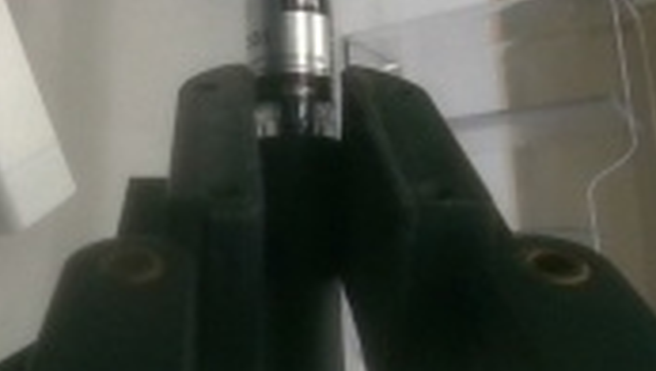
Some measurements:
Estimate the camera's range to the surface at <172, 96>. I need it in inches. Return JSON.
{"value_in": 9.0}
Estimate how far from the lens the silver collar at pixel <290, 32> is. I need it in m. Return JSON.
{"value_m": 0.092}
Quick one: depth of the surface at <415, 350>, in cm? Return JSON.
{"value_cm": 7.4}
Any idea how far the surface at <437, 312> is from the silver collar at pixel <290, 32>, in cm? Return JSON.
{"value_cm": 3.6}
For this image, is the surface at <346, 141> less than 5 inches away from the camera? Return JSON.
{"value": true}
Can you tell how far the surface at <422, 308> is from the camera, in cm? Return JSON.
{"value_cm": 7.3}
